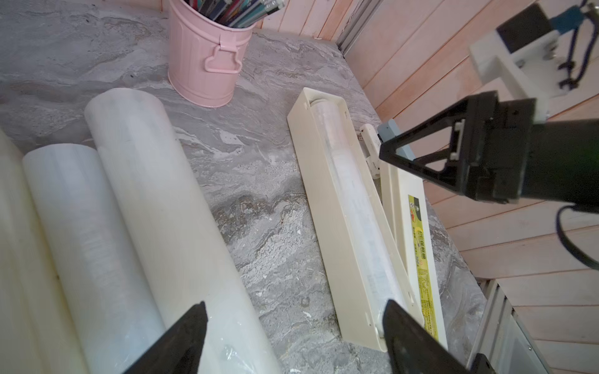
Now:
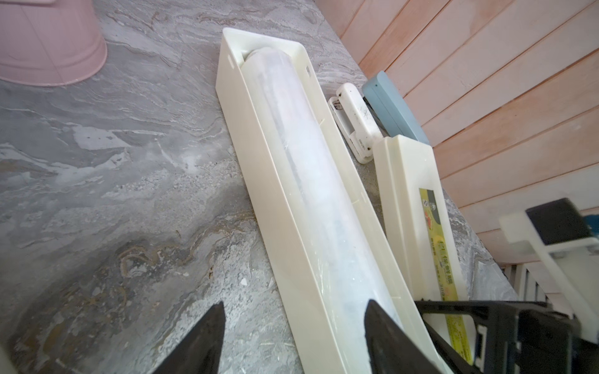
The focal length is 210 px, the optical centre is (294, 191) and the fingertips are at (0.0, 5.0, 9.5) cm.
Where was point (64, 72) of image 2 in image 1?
[218, 101]
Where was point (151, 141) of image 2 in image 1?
[254, 143]
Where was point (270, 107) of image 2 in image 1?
[325, 133]
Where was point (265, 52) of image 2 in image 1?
[323, 102]
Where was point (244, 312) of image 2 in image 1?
[298, 248]
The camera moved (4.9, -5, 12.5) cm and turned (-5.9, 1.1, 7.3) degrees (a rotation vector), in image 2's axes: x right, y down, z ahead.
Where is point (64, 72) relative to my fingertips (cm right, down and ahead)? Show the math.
Same point in image 1: (218, 101)
Lens distortion: small
With the camera's turn undone = (218, 101) rotated by (5.9, -1.1, -7.3) degrees = (197, 85)
Disparity in x = 197 - 64 = 133 px
Pixels from centre = 197 - 294 = -97 px
Depth = (focal length × move right - pixels from centre × move ahead) / disparity = (210 × 4.9 - (-97) × 12.5) / 133 = (1029 - (-1212.5)) / 133 = 2241.5 / 133 = 16.9 cm
Right of the camera ≈ -18.5 cm
Down from the camera ≈ -9.0 cm
From the fingertips = (right, down, depth) - fingertips = (-18.5, -9.0, 16.9) - (0.0, 5.0, 9.5) = (-18.5, -14.0, 7.4) cm
Would the fingertips close on that exact spot? no
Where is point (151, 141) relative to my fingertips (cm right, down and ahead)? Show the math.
Same point in image 1: (254, 143)
Lens distortion: small
With the camera's turn undone = (254, 143) rotated by (5.9, -1.1, -7.3) degrees = (241, 125)
Disparity in x = 241 - 151 = 90 px
Pixels from centre = 241 - 294 = -53 px
Depth = (focal length × move right - pixels from centre × move ahead) / disparity = (210 × 4.9 - (-53) × 12.5) / 90 = (1029 - (-662.5)) / 90 = 1691.5 / 90 = 18.8 cm
Right of the camera ≈ -12.8 cm
Down from the camera ≈ -4.2 cm
From the fingertips = (right, down, depth) - fingertips = (-12.8, -4.2, 18.8) - (0.0, 5.0, 9.5) = (-12.8, -9.2, 9.3) cm
Would the fingertips close on that exact spot? no
